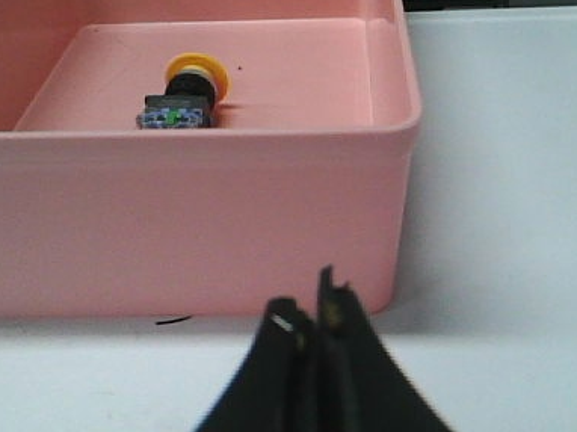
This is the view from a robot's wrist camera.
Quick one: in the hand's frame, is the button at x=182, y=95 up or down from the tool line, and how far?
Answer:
In gripper coordinates, the vertical correction needed to align with the button at x=182, y=95 is 47 millimeters down.
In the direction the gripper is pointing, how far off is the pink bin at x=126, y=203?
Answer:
Close to 157 millimeters.
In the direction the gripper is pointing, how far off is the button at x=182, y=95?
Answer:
Close to 301 millimeters.
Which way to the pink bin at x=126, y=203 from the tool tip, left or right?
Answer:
Left, I think.
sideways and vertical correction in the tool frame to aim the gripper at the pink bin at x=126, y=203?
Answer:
Shift 70 millimeters to the left and 47 millimeters down.
